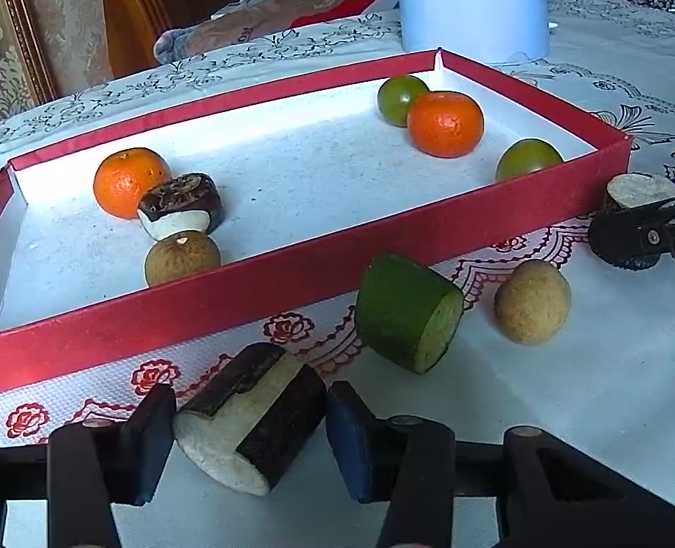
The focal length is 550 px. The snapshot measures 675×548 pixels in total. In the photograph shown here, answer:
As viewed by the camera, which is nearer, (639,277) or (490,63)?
(639,277)

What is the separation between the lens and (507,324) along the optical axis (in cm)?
18.5

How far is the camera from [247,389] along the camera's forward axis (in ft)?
0.45

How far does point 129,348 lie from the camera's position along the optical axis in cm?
19.4

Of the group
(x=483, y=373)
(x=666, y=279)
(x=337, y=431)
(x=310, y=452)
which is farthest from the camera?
(x=666, y=279)

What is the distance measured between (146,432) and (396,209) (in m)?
0.18

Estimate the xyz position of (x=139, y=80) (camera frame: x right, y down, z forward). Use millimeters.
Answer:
(-216, -218, 562)

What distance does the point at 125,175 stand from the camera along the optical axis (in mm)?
271

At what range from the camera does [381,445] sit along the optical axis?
0.10 metres

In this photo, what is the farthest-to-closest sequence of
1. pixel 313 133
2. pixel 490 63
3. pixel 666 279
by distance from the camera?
1. pixel 490 63
2. pixel 313 133
3. pixel 666 279

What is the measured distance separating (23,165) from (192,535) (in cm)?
27.4

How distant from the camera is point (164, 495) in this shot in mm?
150

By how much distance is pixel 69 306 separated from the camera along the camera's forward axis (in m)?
0.23

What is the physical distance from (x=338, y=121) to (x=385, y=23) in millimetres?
343

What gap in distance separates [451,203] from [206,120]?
0.20 metres

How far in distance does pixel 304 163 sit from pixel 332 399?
0.21 meters

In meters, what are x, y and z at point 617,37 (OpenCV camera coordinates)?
(0.321, -0.254, 0.518)

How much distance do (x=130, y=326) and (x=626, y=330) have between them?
0.18 meters

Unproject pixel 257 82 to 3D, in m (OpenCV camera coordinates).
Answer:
(-0.068, -0.172, 0.472)

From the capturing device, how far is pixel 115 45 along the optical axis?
1118mm

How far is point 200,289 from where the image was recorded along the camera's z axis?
0.19 m

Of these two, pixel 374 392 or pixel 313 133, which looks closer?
pixel 374 392
